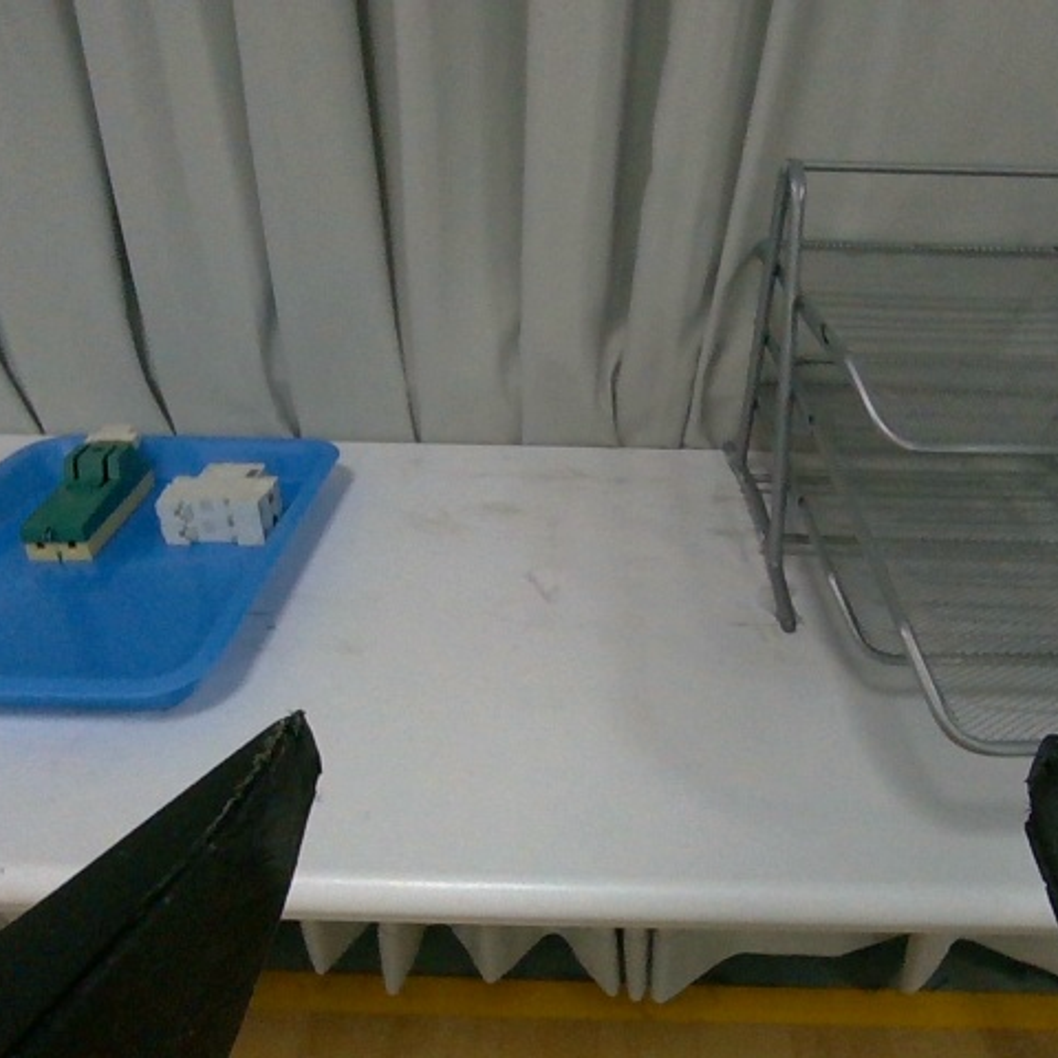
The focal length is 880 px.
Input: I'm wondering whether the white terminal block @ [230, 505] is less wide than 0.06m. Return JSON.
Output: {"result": false}
